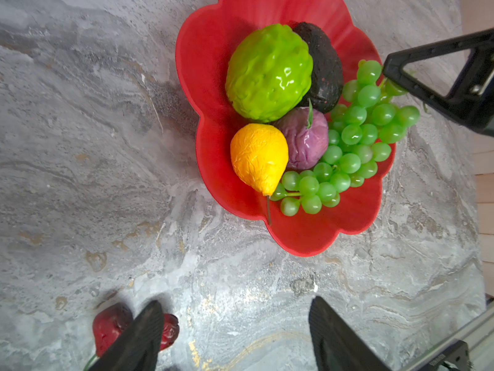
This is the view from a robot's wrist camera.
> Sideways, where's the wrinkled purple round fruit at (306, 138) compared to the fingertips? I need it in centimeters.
right by 6.6 cm
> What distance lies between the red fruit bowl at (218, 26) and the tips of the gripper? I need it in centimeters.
19.4 cm
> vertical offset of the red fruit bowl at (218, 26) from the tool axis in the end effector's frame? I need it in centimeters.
up by 12.4 cm
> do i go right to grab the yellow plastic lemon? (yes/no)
yes
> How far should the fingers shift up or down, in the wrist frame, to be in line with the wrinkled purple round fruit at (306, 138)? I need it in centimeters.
up by 4.4 cm
